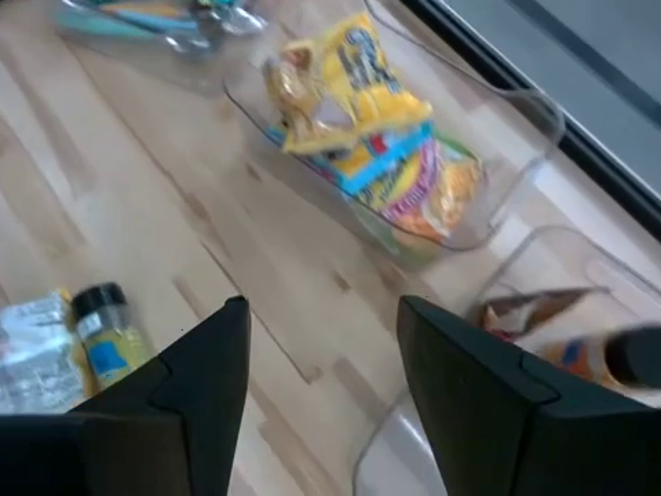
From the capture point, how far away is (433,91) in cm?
50.5

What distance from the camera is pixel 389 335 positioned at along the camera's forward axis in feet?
1.359

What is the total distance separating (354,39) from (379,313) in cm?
24.6

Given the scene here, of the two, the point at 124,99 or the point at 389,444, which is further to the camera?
the point at 124,99

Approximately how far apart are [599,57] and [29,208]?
1.916 meters

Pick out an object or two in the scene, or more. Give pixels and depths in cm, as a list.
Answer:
- jar [103,335]: 34.7 cm
- black-capped bottle [645,360]: 31.1 cm

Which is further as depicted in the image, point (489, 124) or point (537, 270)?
point (489, 124)

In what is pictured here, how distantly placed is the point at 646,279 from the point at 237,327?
48.7 cm

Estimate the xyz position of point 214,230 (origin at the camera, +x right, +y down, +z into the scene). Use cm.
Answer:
(-11.5, -1.7, 43.0)

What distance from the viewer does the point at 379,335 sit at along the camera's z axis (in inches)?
16.27

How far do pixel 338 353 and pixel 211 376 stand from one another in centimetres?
34.4

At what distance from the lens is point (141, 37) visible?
0.494m

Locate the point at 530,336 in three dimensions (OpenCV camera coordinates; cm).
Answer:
(18.1, 8.1, 42.4)

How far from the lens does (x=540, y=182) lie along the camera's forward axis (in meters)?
0.479

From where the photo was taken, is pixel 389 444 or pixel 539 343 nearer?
pixel 389 444

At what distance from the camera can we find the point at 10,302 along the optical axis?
38.9cm

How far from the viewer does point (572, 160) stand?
49.2 cm

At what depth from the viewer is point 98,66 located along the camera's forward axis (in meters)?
0.478
